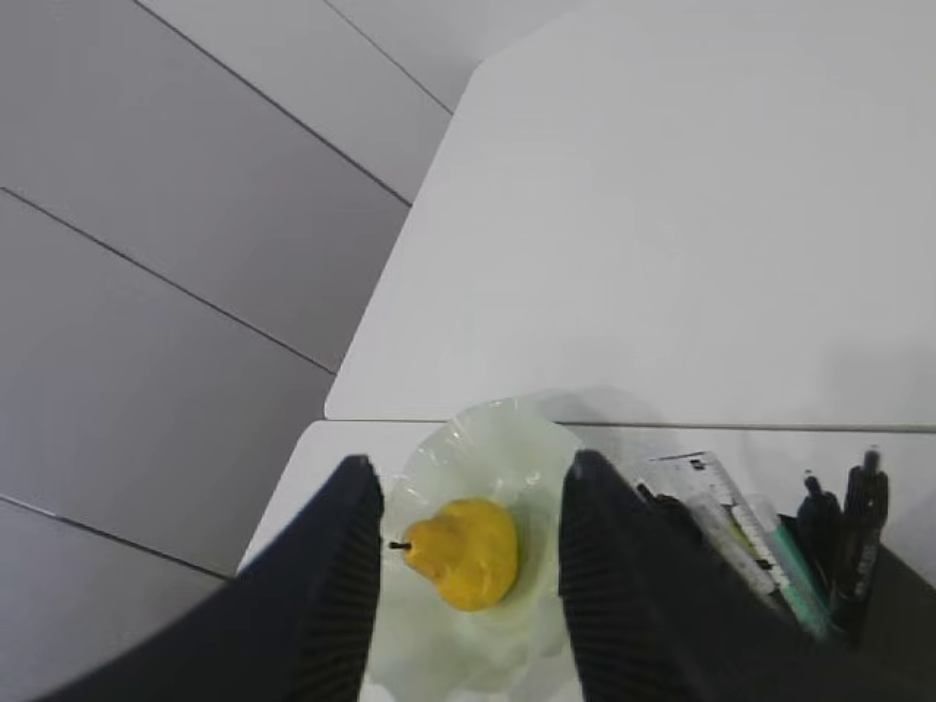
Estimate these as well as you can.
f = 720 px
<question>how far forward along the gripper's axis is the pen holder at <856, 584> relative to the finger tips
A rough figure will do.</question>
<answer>9 cm in the pointing direction.</answer>
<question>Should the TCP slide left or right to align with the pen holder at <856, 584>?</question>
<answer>Right, no doubt.</answer>
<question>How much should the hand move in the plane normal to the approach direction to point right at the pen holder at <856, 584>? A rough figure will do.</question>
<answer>The gripper should go 14 cm right and 11 cm down.</answer>
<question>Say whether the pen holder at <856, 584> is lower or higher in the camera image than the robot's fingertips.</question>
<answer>In the camera image, the pen holder at <856, 584> appears lower than the robot's fingertips.</answer>
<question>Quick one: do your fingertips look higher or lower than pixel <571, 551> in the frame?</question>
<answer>The fingertips are higher in the frame.</answer>
